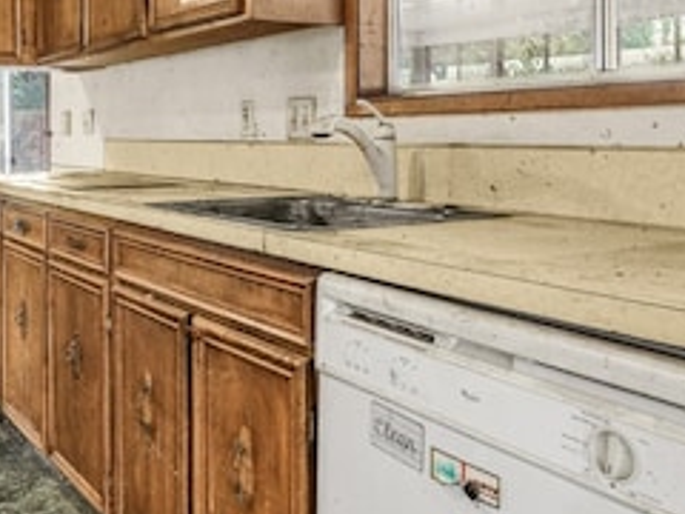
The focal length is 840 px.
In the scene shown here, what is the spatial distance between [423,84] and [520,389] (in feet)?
4.25

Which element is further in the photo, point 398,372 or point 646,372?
point 398,372

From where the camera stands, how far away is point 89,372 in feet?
7.48

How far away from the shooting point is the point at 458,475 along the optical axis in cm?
124

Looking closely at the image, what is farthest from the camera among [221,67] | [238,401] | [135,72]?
[135,72]

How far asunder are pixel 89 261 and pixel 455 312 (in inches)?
51.3

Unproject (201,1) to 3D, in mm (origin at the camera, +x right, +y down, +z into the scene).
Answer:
(-390, -711, 2233)

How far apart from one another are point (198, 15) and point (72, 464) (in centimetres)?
133

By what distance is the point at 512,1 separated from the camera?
207 cm

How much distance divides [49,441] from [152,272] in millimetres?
927

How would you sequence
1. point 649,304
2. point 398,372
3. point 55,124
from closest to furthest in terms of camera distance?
point 649,304 → point 398,372 → point 55,124

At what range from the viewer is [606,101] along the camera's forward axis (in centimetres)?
177

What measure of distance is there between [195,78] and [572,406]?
214 cm

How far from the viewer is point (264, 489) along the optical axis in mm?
1652

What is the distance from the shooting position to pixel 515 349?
3.75ft

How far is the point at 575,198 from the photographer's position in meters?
1.81

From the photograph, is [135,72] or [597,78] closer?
[597,78]

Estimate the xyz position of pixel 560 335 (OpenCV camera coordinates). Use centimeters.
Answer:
(24, 8, 110)

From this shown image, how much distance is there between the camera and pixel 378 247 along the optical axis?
4.57 ft

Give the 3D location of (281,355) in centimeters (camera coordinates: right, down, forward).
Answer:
(-12, 17, 156)

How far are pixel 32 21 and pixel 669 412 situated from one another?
3.15m

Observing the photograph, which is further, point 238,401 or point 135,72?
point 135,72

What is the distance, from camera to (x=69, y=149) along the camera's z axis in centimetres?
386
